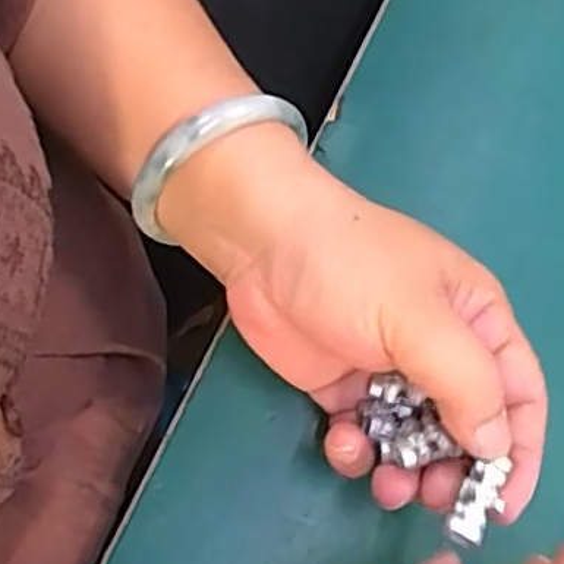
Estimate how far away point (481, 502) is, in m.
0.239
